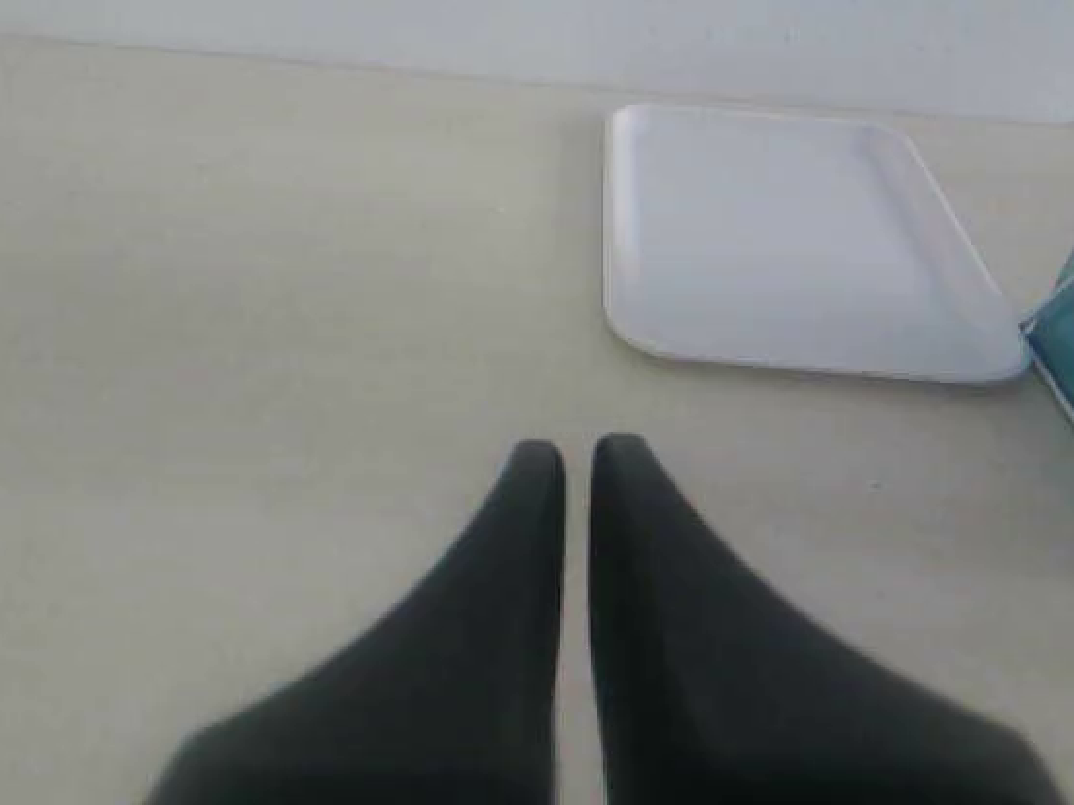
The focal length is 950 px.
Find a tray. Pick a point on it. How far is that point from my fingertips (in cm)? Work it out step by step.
Where the fingertips would meet: pixel (591, 550), depth ≈ 12.0 cm
Tray: pixel (787, 244), depth ≈ 51.6 cm
Ahead = object depth − fingertip depth = 51.6 − 12.0 = 39.6 cm
Right of the fingertips ≈ 11.1 cm
Down from the fingertips ≈ -5.9 cm
Straight-line distance = √(ahead² + right² + down²) = √(39.6² + 11.1² + (-5.9)²) = 41.5 cm
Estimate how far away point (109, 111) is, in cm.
59.1
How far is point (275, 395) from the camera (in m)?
0.390
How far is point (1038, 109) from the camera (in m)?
0.675
